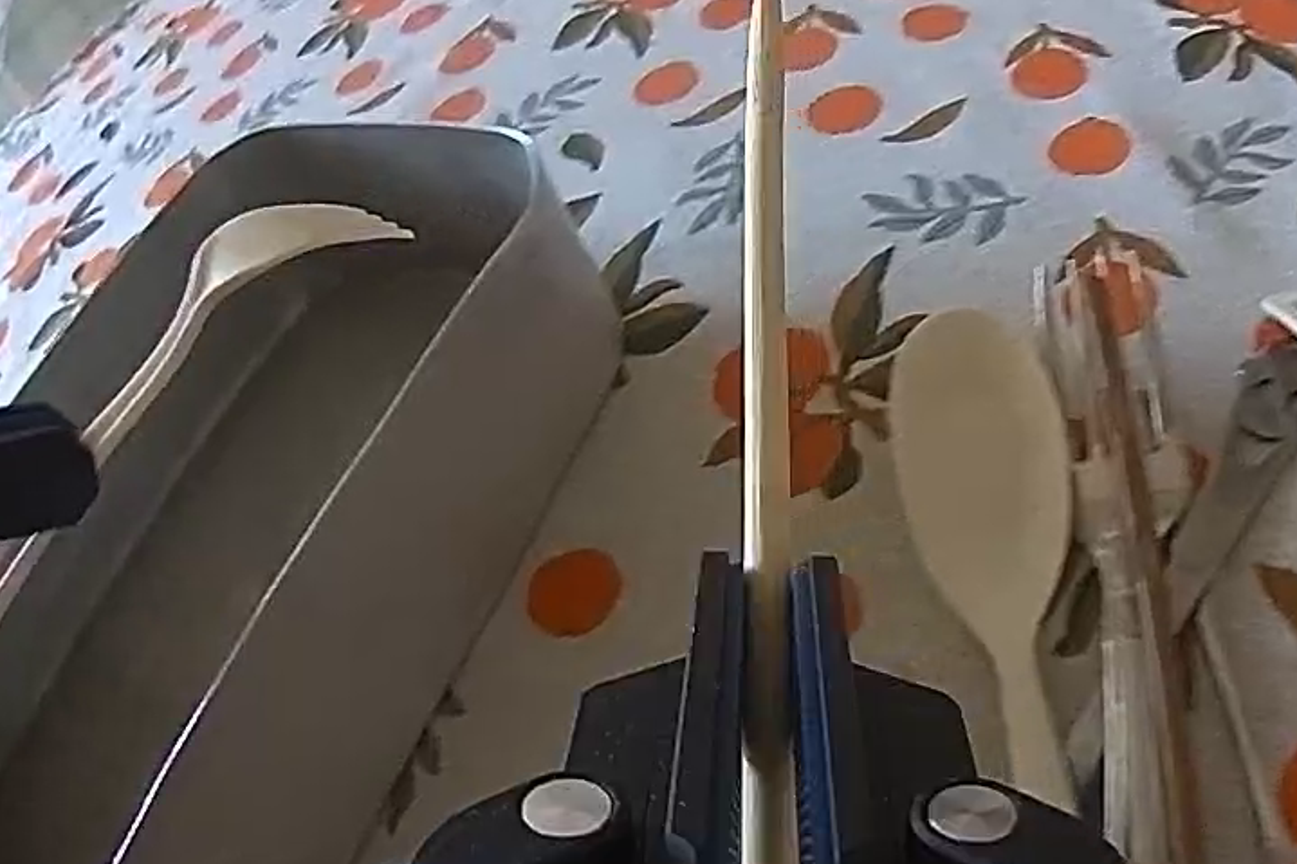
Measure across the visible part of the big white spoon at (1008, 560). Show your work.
Actual size ≈ 2.6 cm
Edges: (929, 575), (1066, 550)
Size in the image = √((1066 - 929)² + (575 - 550)²) = 139 px
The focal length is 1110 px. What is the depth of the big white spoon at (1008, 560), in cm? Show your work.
Distance = focal length · actual size / size in the image = 1110 · 2.6 / 139 = 20.8 cm
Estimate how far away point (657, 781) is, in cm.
8.5
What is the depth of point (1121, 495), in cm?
20.1
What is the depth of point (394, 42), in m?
0.410
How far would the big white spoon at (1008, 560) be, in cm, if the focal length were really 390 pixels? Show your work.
Distance = focal length · actual size / size in the image = 390 · 2.6 / 139 = 7.3 cm
